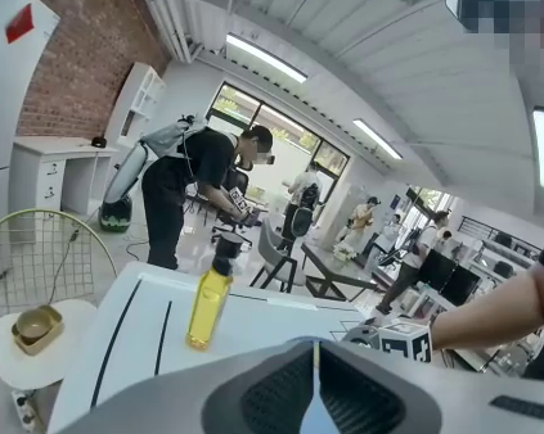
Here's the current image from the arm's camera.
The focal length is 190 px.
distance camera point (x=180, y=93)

3.500 m or so.

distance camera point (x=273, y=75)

3.418 m or so.

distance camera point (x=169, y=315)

0.334 m or so.

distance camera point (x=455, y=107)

1.540 m or so.

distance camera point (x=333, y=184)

4.743 m or so.

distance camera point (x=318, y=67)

2.196 m or so.

